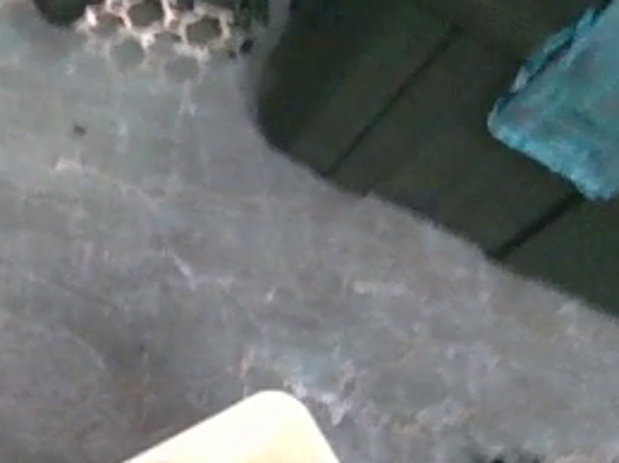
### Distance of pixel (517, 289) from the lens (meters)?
0.346 meters

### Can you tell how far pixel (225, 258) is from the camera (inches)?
11.5 inches

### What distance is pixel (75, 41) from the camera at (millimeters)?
312 millimeters

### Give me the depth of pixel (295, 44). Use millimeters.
306 millimeters

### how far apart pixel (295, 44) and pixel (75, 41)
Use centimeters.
7.2 centimeters

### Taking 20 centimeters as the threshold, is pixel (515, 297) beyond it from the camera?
yes

